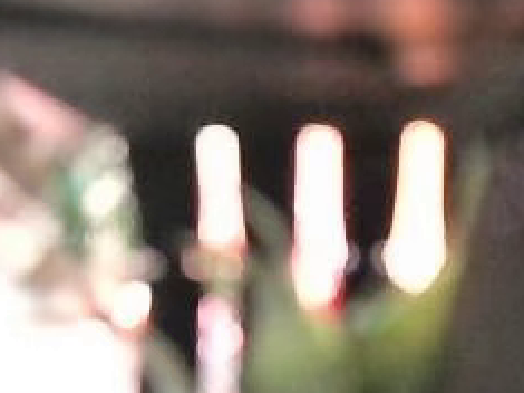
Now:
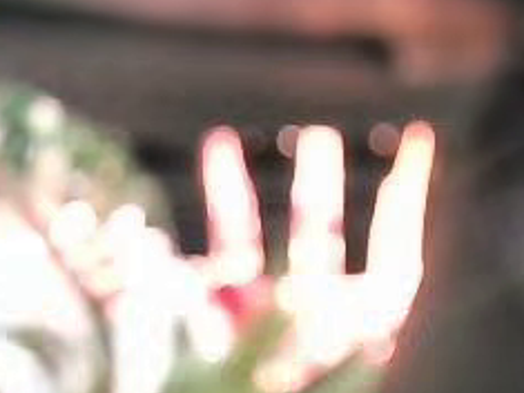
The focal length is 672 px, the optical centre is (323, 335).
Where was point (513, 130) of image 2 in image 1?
on the gripper
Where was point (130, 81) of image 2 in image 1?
on the gripper
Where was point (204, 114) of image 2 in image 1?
on the gripper
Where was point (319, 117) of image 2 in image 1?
on the gripper
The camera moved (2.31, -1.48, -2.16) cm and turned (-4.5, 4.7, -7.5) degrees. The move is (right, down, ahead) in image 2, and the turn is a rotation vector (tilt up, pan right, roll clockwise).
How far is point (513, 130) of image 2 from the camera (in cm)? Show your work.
In image 1: it moves with the camera, so can't triangulate
Depth by eye: about 5.7 cm
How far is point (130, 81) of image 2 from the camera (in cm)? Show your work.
In image 1: it moves with the camera, so can't triangulate
Depth by eye: about 5.5 cm
